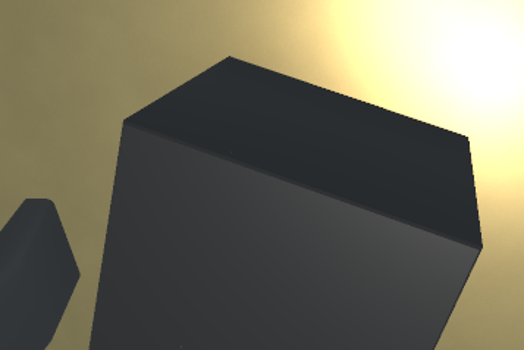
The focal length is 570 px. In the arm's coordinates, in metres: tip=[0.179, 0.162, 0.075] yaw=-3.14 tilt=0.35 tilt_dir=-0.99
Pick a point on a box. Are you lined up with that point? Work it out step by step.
Box: pixel (276, 277)
Spot straight below the gripper: (383, 74)
Gap right in the image ≈ -0.021 m
Gap up in the image ≈ -0.043 m
Image right, in the arm's axes = (cos(yaw), sin(yaw)) = (cos(-3.14), sin(-3.14)) = (-1.000, -0.002)
Image up, in the arm's axes = (-sin(yaw), cos(yaw)) = (0.002, -1.000)
Move = gap right · image right + gap up · image up = -0.021 · (-1.000, -0.002) + (-0.043) · (0.002, -1.000) = (0.021, 0.043) m
New position = tip + move = (0.179, 0.162) + (0.021, 0.043) = (0.200, 0.205) m
Length of the move = √(0.021² + 0.043²) = 0.048 m
Lined up (within 0.02 m)? 0.048 ≥ 0.02, so no
